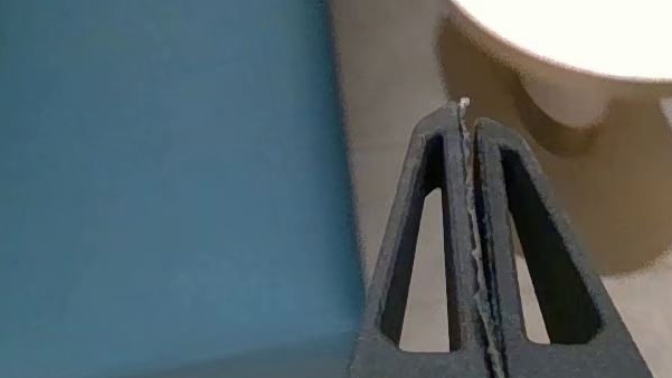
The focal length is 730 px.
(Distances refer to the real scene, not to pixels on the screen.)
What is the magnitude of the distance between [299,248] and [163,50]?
0.34 metres

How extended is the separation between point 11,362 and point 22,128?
29.2 cm

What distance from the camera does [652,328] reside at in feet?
3.68

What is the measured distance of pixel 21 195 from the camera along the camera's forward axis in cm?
81.6

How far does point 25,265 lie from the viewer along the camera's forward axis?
76.5cm

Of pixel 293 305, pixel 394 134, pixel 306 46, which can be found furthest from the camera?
pixel 394 134

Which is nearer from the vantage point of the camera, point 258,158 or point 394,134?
point 258,158

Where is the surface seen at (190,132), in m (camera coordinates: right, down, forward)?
(-0.163, -0.065, 0.840)

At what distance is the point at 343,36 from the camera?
153.0 cm

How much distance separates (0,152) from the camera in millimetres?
857

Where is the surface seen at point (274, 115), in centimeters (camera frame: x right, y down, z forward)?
(-7.0, -8.5, 84.6)

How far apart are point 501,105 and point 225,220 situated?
2.514ft

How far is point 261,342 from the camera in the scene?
70.1 centimetres

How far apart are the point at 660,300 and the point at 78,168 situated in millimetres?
888

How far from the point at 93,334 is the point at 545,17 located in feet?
1.66

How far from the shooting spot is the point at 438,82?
1.43 metres

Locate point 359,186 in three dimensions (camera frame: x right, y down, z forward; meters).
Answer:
(0.043, -0.006, 1.294)

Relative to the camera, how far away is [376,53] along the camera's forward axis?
4.897 ft

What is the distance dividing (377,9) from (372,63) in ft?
0.54

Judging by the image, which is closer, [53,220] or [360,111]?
[53,220]

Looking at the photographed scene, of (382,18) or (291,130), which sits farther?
(382,18)

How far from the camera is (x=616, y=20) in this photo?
1.562ft

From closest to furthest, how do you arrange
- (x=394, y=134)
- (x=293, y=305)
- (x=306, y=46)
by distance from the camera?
1. (x=293, y=305)
2. (x=306, y=46)
3. (x=394, y=134)
